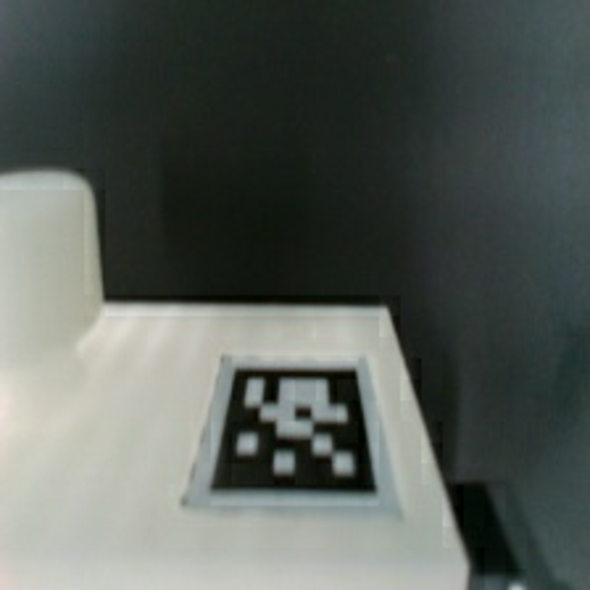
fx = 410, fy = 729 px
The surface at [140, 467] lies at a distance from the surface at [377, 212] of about 5.0 cm.
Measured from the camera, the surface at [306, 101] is 7.7 cm away.
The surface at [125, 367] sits 6.9 cm from the camera.
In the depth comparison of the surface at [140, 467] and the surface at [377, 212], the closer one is the surface at [140, 467].
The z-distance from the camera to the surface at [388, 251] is 8.2 cm.
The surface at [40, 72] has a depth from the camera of 7.6 cm.
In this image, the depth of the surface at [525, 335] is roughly 8.5 cm.
